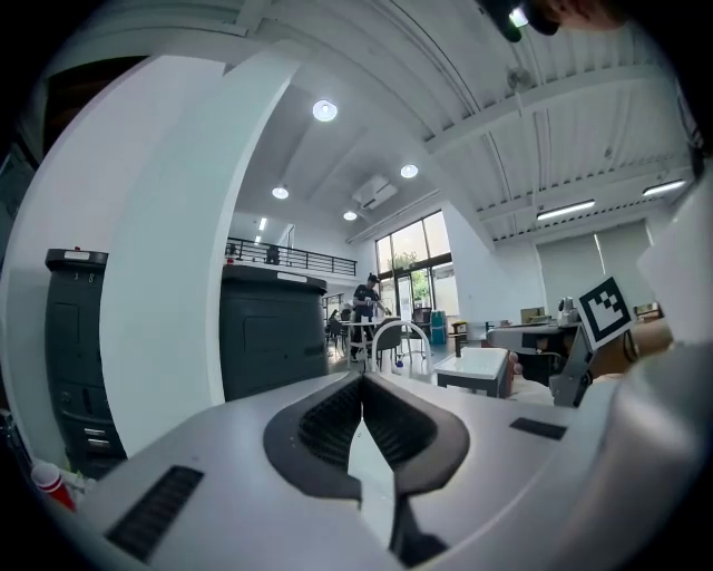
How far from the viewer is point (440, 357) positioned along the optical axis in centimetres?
288.7

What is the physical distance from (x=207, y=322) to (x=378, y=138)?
5128 millimetres

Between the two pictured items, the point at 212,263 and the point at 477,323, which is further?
the point at 477,323

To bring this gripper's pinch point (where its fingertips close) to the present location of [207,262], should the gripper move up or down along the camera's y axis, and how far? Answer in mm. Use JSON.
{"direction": "up", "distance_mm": 99}

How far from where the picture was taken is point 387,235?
21.829ft

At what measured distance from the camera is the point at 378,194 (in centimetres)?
519.7

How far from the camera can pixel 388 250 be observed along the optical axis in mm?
6587

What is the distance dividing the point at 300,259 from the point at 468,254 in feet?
18.575

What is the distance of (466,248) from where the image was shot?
4305 mm

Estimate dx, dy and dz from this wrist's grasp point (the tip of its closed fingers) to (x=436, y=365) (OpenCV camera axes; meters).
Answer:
(0.552, 0.496, 0.961)

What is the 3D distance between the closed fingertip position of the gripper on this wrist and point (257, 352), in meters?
0.568

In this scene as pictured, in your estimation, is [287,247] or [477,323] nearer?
[477,323]

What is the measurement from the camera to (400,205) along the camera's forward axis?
532.1cm

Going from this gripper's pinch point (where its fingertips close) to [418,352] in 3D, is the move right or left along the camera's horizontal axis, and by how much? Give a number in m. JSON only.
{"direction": "right", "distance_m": 1.275}

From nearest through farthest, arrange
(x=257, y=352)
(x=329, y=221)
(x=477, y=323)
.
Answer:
1. (x=257, y=352)
2. (x=477, y=323)
3. (x=329, y=221)

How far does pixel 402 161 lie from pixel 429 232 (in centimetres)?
245.5

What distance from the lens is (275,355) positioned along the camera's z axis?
0.567m

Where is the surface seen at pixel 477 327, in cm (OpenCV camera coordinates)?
(326.2, 107.3, 395.1)

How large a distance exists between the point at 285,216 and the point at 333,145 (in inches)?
119.44

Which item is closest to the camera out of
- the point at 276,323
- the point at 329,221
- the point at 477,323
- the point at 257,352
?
the point at 257,352

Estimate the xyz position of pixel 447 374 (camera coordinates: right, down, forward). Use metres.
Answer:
(0.572, 0.549, 0.927)

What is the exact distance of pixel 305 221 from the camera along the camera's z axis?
6.215m

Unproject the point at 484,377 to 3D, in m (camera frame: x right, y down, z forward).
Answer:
(0.714, 0.505, 0.750)

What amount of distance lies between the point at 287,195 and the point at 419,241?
4890 millimetres

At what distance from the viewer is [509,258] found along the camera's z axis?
3.512 m

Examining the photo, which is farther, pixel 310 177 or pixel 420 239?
pixel 420 239

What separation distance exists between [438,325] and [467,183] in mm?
3140
